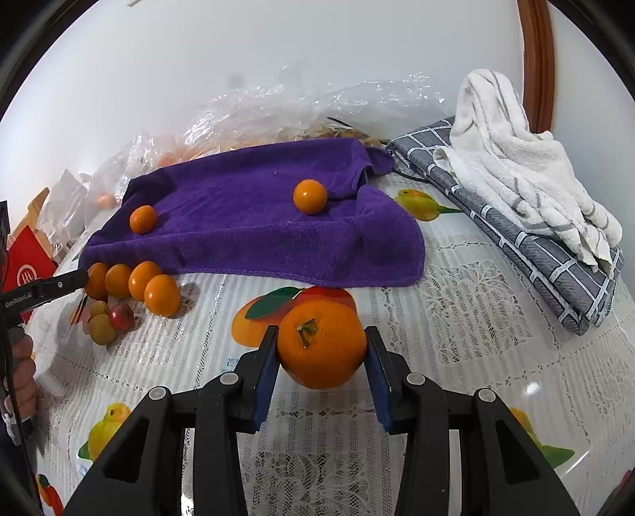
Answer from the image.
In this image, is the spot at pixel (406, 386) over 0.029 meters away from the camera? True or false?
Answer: True.
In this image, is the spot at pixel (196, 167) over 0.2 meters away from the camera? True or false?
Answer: True.
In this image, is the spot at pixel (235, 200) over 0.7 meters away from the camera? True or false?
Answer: False.
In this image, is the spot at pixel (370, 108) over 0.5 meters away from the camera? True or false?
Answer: False.
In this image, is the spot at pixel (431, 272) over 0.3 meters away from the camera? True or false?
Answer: False.
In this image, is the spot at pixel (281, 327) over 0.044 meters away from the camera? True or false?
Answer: True.
